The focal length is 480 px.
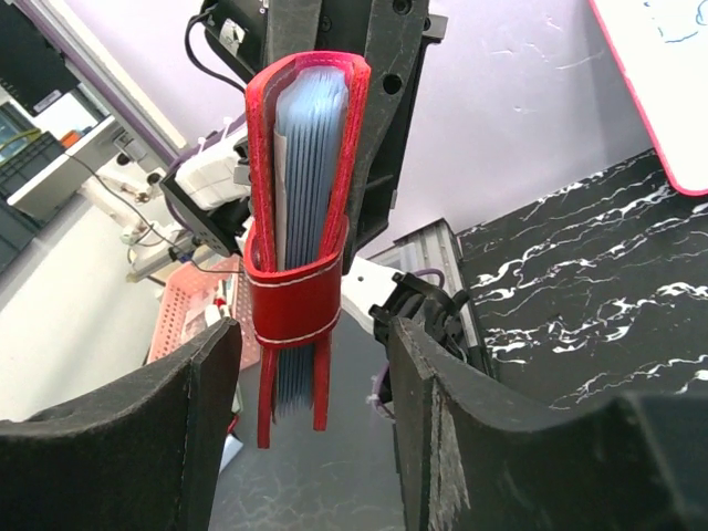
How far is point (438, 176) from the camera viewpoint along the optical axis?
30.32 inches

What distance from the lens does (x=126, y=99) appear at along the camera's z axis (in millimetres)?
665

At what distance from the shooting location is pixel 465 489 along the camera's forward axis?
6.1cm

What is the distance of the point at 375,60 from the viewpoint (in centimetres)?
18.9

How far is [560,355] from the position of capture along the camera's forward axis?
525 mm

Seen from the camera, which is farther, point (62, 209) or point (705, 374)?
point (62, 209)

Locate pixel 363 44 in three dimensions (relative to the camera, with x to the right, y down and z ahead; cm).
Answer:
(0.4, -9.1, 19.8)

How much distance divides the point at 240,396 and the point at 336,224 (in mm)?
728

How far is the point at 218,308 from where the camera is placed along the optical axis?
2.971 feet

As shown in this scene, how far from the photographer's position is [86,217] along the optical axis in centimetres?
271.5

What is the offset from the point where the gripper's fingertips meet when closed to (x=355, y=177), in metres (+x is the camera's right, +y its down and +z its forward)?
(0.014, -0.050, 0.022)

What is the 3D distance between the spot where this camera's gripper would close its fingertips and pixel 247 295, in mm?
750

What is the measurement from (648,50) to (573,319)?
321mm

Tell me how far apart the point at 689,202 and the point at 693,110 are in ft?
0.347

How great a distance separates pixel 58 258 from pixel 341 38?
2709 millimetres

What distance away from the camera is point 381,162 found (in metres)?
0.219

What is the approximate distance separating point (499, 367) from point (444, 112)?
37.2 cm

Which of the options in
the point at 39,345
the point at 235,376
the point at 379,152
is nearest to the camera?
the point at 235,376

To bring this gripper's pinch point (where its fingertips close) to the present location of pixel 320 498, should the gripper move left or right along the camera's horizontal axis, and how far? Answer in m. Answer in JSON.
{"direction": "left", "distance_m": 0.027}

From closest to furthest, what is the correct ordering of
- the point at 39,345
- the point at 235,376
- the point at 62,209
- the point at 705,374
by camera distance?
1. the point at 235,376
2. the point at 705,374
3. the point at 39,345
4. the point at 62,209

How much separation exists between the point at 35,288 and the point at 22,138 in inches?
40.75

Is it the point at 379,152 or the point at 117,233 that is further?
the point at 117,233

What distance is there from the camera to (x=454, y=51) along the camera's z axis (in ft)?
2.130

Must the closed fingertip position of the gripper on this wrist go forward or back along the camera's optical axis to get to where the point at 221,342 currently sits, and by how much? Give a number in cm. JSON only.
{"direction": "back", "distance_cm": 3.2}

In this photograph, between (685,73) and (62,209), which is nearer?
(685,73)

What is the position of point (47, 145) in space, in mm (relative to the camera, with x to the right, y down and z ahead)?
(-1770, -692, 2686)

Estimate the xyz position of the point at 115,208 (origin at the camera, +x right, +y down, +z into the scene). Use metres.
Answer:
(-0.628, -0.150, 1.236)
